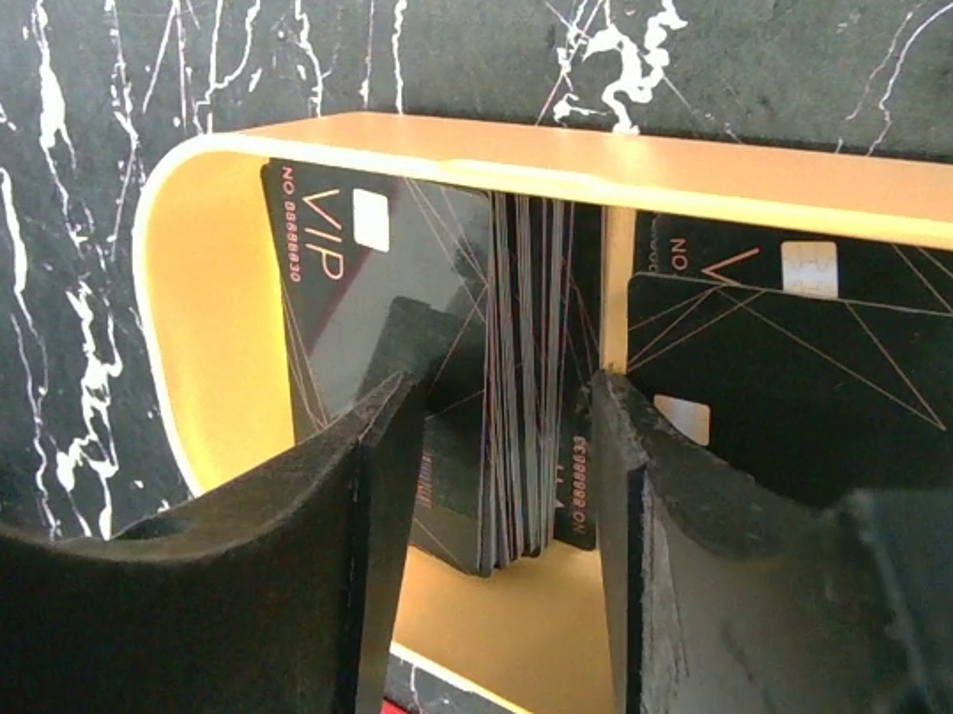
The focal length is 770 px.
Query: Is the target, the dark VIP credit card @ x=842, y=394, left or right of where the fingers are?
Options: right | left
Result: right
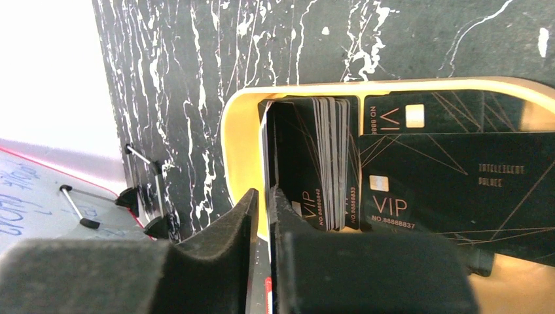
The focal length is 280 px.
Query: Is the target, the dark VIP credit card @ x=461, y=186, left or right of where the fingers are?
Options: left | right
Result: right
